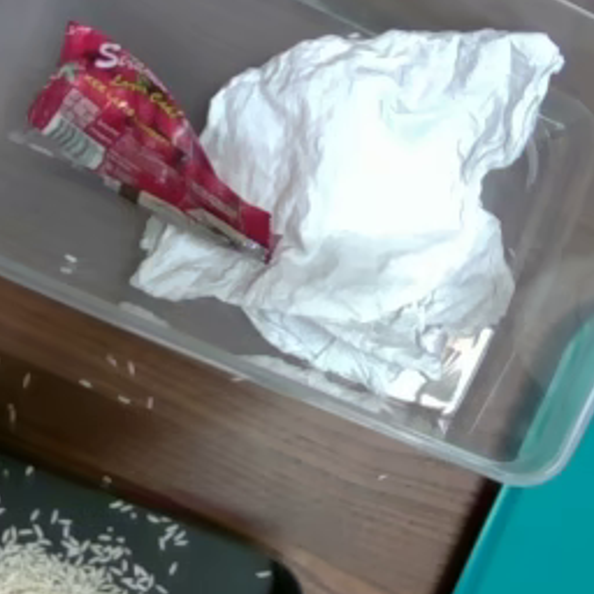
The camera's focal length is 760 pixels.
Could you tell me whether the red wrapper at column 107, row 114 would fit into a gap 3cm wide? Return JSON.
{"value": false}
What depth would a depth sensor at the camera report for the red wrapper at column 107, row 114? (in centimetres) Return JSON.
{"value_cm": 34.5}
